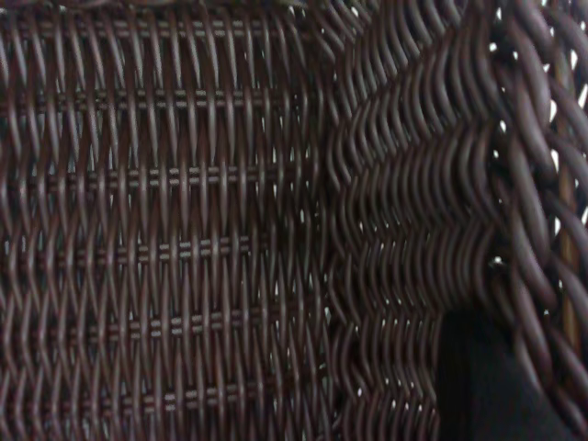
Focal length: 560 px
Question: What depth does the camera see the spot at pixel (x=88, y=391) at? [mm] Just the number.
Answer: 219

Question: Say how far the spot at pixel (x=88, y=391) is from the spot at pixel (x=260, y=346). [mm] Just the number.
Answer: 68

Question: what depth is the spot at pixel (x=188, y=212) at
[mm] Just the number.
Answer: 227

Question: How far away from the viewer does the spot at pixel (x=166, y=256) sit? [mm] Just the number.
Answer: 226

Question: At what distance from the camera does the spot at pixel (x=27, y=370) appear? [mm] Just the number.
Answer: 214

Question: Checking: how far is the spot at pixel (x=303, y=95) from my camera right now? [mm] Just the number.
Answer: 235

